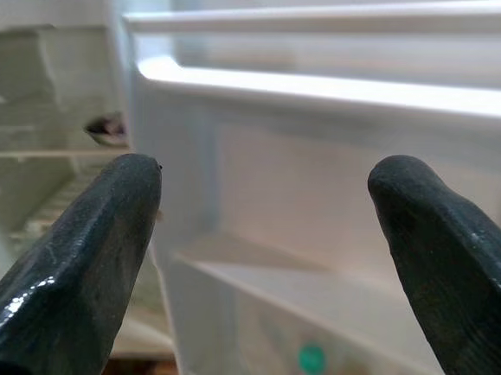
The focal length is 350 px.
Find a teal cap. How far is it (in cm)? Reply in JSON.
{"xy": [311, 357], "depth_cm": 40.7}
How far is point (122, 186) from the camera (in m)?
0.079
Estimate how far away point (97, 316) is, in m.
0.066
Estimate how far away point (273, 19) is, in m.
0.223
